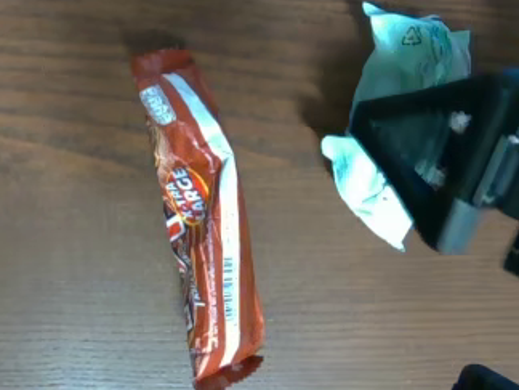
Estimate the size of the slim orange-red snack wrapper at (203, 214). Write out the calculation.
Real size ≈ 16.7 cm
Edges: (171, 50), (236, 380)
Size in pixels = √((236 - 171)² + (380 - 50)²) = 336 px
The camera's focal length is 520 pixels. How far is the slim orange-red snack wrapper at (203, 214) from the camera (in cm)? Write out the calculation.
Distance from the camera = focal length × real size / size in pixels = 520 × 16.7 / 336 = 25.8 cm
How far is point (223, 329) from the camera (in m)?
0.251
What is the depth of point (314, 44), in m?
0.293
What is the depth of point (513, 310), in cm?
29.8
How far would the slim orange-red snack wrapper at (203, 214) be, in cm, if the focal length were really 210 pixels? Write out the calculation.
Distance from the camera = focal length × real size / size in pixels = 210 × 16.7 / 336 = 10.4 cm
